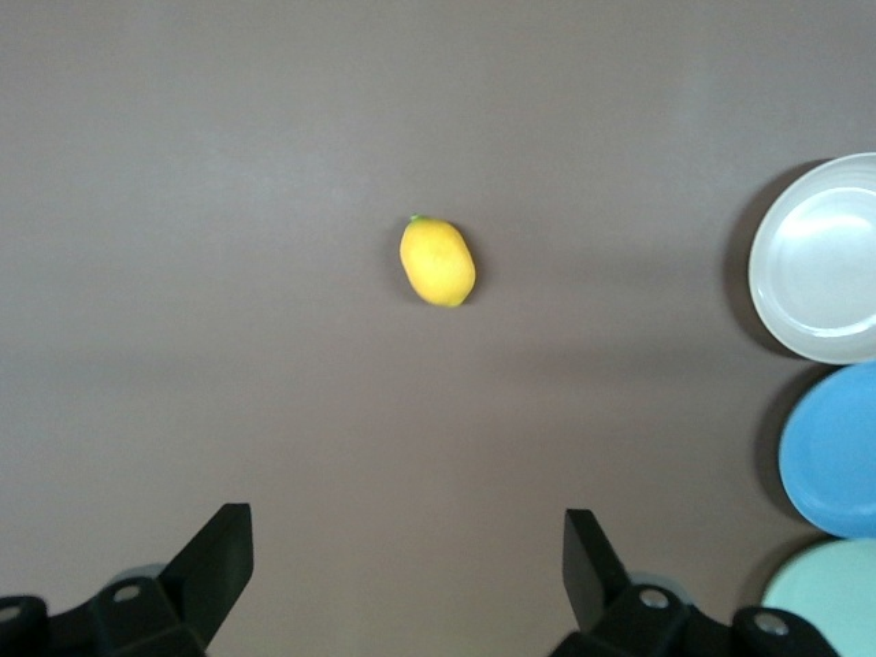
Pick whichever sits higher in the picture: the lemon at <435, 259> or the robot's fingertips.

the lemon at <435, 259>

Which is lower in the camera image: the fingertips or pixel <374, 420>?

the fingertips

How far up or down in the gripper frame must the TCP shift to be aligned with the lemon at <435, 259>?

up by 4 in

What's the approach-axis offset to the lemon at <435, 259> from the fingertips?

13 in

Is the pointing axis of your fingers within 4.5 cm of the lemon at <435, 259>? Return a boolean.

false

